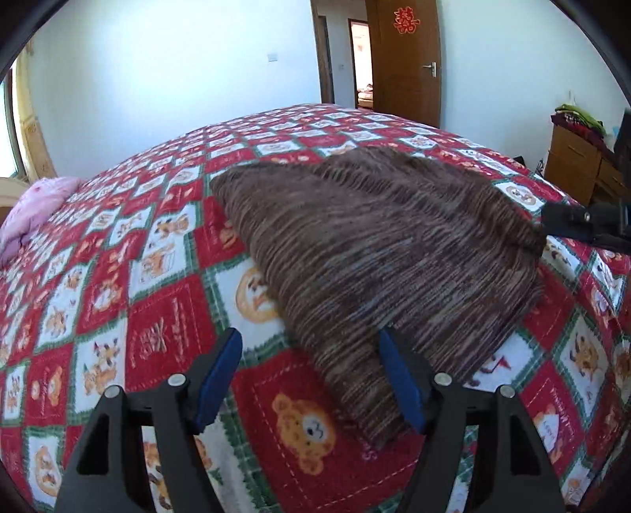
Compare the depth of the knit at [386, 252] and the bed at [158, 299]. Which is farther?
bed
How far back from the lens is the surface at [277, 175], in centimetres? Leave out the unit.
21.6
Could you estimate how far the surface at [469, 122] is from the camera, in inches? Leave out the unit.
55.4
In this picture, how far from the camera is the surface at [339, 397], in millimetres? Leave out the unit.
100
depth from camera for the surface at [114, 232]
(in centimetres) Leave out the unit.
29.6
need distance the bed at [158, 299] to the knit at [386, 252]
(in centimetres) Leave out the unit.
17.9
